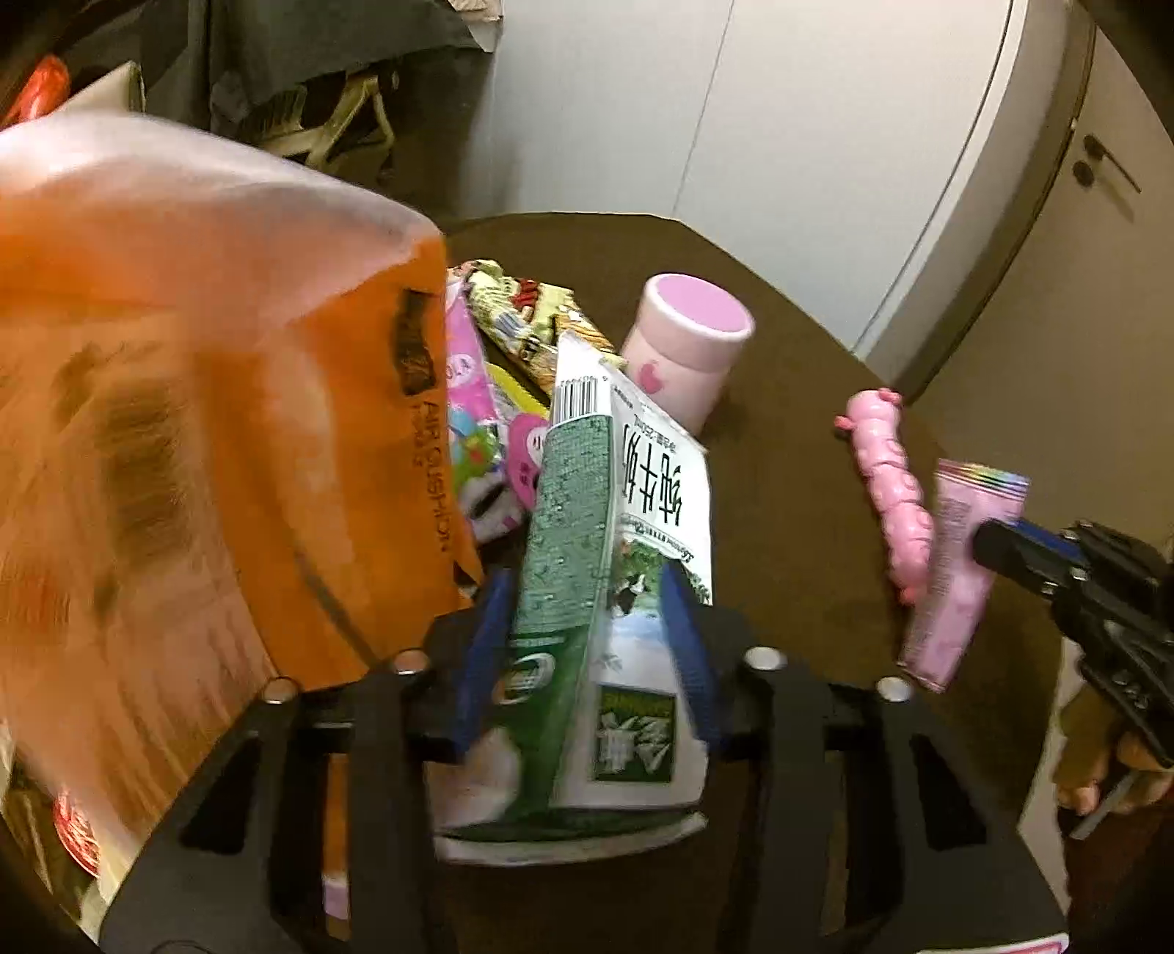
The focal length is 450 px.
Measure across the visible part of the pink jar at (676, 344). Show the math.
Physical size ≈ 4.7 cm
Opposite edges: (634, 322), (729, 373)
Apparent size = √((729 - 634)² + (373 - 322)²) = 108 px
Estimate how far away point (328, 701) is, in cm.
6.6
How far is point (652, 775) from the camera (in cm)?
9.4
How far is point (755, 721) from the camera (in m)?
0.066
